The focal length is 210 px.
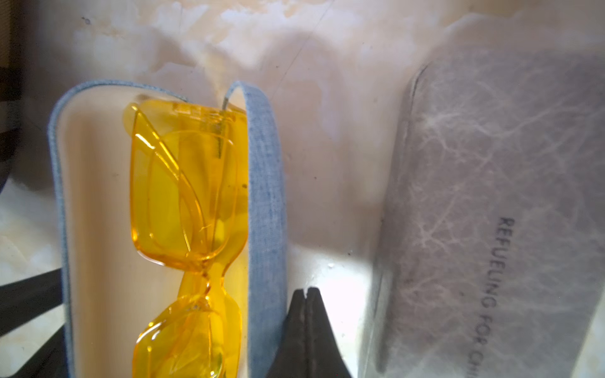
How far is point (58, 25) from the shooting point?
0.127 m

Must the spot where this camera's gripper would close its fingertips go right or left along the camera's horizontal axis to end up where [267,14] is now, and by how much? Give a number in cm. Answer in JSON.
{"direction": "left", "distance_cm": 1.9}

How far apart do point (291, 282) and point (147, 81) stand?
138mm

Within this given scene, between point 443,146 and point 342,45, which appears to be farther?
point 342,45

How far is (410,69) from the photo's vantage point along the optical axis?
0.101m

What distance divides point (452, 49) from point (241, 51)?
10.3 centimetres

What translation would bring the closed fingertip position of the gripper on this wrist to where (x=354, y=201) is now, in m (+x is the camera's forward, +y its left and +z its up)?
(0.018, -0.026, 0.043)

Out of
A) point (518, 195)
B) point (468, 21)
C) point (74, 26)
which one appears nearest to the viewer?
point (518, 195)

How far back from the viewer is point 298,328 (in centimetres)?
7.2

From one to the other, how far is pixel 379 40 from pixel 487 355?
130 millimetres

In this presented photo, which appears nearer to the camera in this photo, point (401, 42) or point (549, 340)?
point (549, 340)

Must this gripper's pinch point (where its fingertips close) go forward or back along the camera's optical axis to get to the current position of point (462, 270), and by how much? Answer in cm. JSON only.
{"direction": "back", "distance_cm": 1.8}

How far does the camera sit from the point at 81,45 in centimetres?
12.7

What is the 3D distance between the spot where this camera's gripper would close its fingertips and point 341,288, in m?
0.034

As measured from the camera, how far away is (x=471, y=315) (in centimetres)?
7.8

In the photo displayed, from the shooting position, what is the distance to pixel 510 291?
0.075 metres

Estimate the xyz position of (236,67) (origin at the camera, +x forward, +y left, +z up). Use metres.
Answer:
(0.114, 0.036, 0.060)

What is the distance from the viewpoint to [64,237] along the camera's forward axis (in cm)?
8.6

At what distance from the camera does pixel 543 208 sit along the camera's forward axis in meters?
0.070

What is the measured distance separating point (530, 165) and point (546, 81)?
0.024 meters

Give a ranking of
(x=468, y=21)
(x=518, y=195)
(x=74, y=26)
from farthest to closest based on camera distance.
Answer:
1. (x=74, y=26)
2. (x=468, y=21)
3. (x=518, y=195)

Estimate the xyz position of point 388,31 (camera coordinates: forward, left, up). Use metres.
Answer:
(0.100, -0.040, 0.069)

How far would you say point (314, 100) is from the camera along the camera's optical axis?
0.360 ft

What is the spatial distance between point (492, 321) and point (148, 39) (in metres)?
0.205

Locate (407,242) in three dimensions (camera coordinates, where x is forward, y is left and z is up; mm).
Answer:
(80, -39, -19)

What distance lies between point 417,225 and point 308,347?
54mm

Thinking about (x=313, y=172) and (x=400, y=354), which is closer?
(x=400, y=354)
